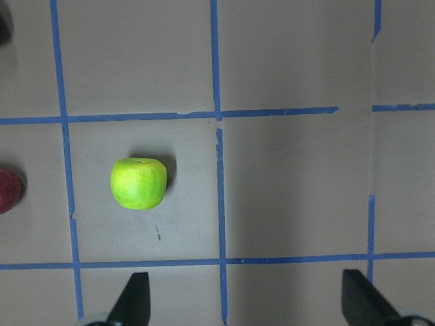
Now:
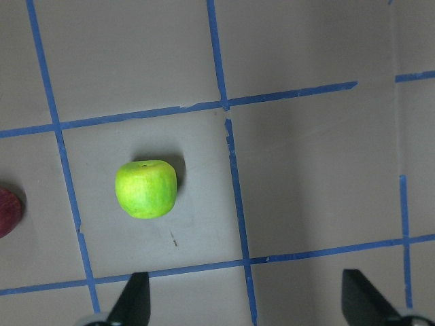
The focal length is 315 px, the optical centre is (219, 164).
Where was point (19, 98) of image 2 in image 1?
[33, 89]
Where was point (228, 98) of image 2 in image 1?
[221, 109]
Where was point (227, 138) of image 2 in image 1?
[217, 146]
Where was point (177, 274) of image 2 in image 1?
[158, 267]
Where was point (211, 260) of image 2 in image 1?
[190, 256]
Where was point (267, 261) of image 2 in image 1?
[242, 262]
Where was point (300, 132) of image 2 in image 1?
[282, 147]
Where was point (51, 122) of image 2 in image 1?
[59, 115]
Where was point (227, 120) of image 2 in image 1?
[218, 130]
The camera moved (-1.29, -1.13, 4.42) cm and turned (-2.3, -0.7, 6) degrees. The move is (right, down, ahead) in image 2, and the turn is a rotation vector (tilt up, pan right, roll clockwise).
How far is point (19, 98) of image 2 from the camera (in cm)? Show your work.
In image 1: (33, 89)
Lens distortion: small
Without the rotation = (33, 89) rotated by (2.3, 0.7, -6) degrees = (29, 96)
Disparity in x = 29 - 19 = 10 px
Pixels from centre = 29 - 219 = -190 px
Depth = (focal length · move right - pixels from centre · move ahead) / disparity = (315 · (-1.29) - (-190) · 4.42) / 10 = (-406.35 - (-839.8)) / 10 = 433.45 / 10 = 43.3 cm
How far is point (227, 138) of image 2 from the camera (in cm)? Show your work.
In image 1: (217, 146)
Lens distortion: small
Without the rotation = (217, 146) rotated by (2.3, 0.7, -6) degrees = (218, 133)
Disparity in x = 218 - 227 = -9 px, too small to triangulate
Depth ≈ 44.6 cm
